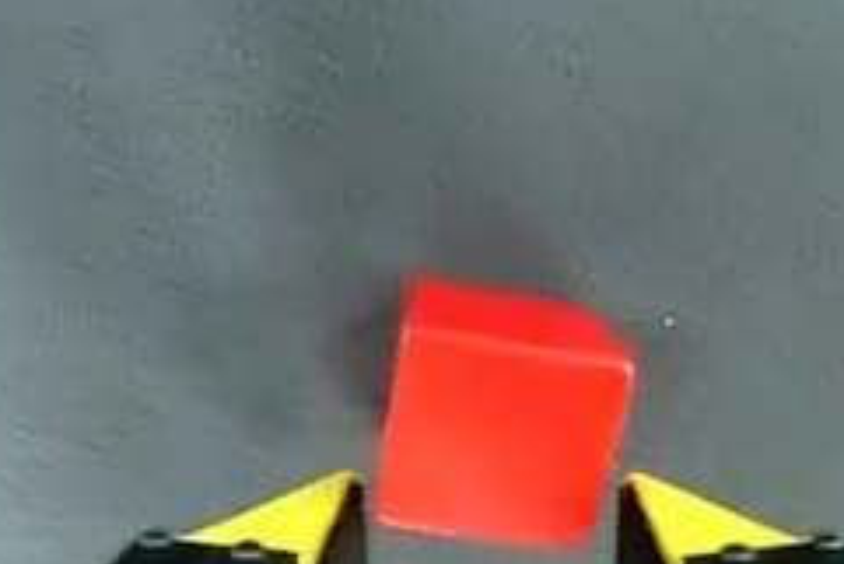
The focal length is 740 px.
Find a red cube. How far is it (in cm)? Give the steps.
Pixel: (513, 383)
Edge pixels: (389, 399), (616, 439)
Span in pixels = √((616 − 389)² + (439 − 399)²) = 230 px
True span ≈ 3.0 cm
Distance = focal length × true span ÷ span in pixels = 740 × 3.0 ÷ 230 = 9.7 cm
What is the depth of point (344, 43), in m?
0.111
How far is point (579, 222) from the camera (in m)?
0.117
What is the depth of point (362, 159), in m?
0.113
